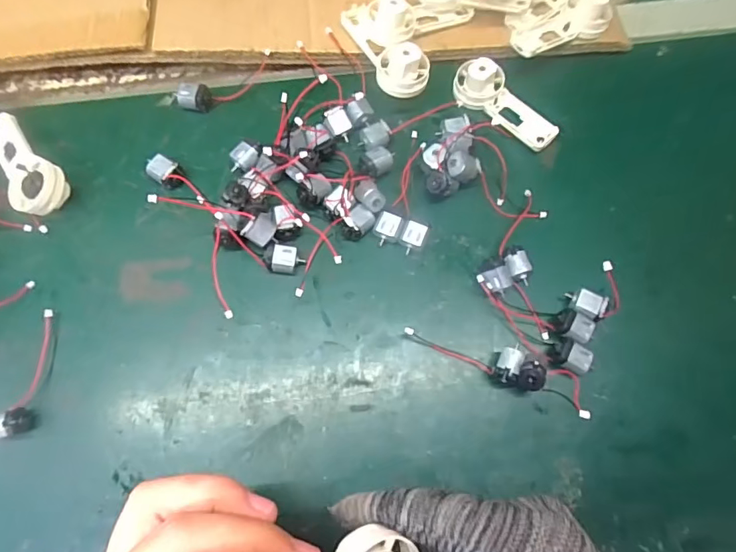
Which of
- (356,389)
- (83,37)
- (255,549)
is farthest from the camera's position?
(83,37)

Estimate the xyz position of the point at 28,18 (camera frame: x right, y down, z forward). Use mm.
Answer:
(-270, -205, 381)

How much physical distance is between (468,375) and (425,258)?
3.52 inches

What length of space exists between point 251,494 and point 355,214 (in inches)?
8.01

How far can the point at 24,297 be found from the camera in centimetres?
33.6

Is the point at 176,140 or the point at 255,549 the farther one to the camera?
the point at 176,140

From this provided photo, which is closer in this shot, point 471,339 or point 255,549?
point 255,549

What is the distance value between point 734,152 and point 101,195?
487 millimetres

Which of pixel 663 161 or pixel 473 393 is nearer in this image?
pixel 473 393

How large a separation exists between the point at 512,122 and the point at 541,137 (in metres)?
0.028

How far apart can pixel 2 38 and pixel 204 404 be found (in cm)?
32.4

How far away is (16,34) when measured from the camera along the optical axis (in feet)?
1.229

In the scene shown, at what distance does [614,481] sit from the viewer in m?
0.319

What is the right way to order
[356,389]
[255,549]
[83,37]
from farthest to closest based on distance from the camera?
[83,37]
[356,389]
[255,549]

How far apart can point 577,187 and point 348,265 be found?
19.1 centimetres

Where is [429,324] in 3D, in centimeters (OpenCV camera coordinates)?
(4.3, 3.5, 34.7)

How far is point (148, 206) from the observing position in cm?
36.1

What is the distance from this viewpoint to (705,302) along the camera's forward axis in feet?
1.171

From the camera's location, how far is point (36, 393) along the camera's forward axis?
1.040ft

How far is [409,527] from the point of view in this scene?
0.210 metres

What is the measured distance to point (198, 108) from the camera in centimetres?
38.2

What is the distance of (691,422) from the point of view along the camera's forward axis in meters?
0.336

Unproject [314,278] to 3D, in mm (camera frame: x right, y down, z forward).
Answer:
(-39, 2, 354)
